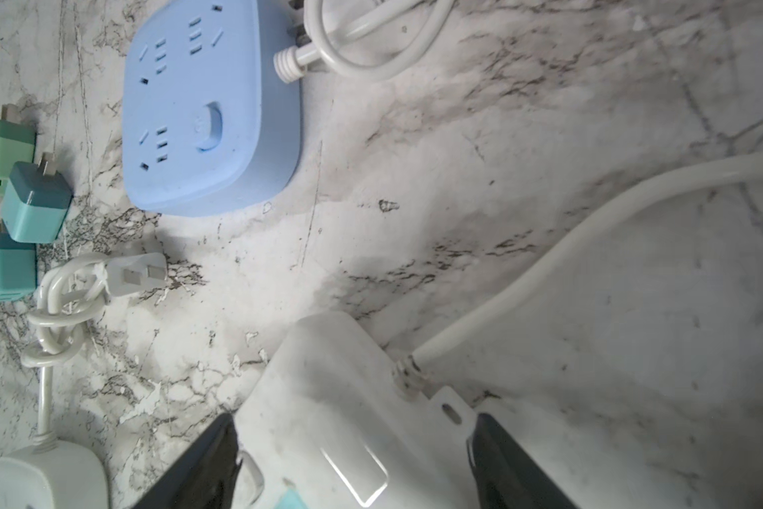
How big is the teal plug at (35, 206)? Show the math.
Actual size ≈ 6.5 cm
Edge pixels: (26, 242), (49, 154)
Size in the image = sqrt((49 - 26)^2 + (242 - 154)^2) = 91 px
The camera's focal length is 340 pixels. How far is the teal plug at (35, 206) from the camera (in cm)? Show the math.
Depth = focal length * actual size / size in the image = 340 * 6.5 / 91 = 24.3 cm
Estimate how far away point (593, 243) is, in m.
0.10
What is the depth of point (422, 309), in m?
0.13
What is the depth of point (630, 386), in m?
0.10
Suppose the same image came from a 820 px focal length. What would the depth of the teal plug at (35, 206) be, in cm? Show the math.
Depth = focal length * actual size / size in the image = 820 * 6.5 / 91 = 58.6 cm
